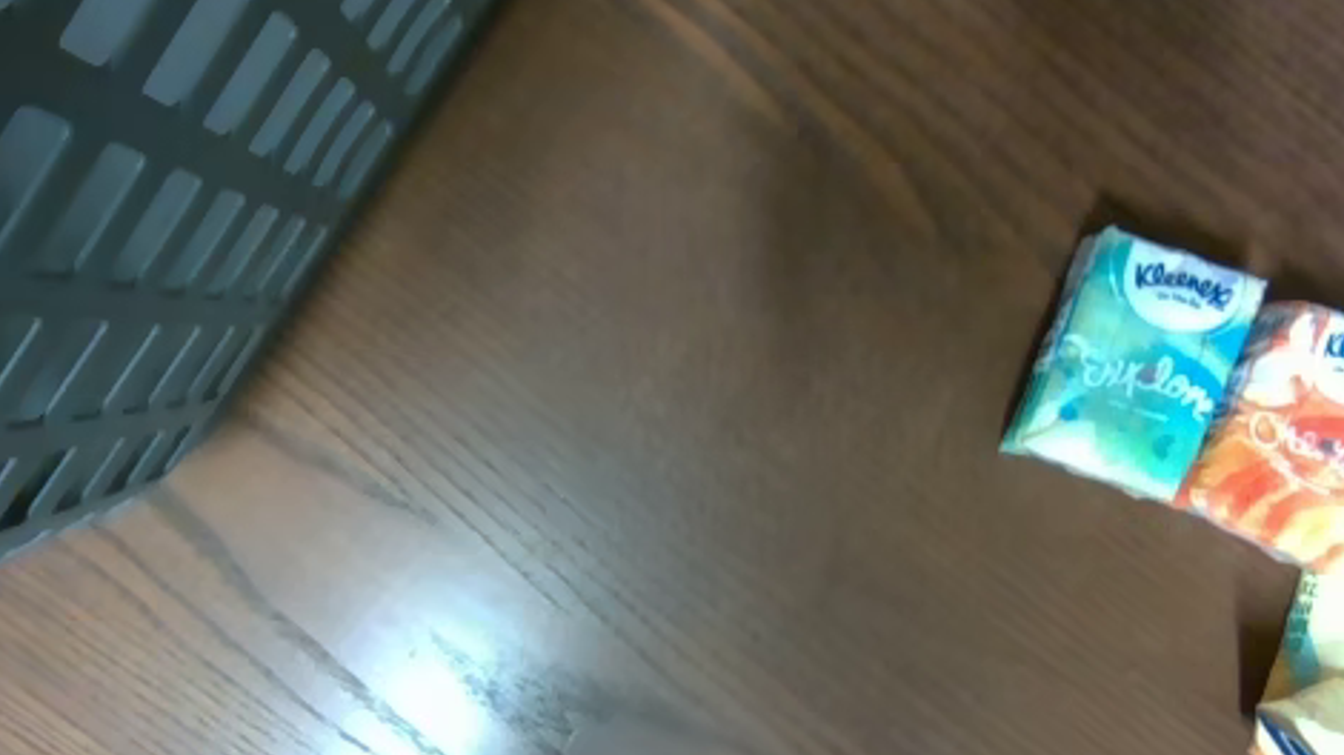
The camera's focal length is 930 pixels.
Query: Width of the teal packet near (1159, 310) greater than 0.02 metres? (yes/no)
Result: yes
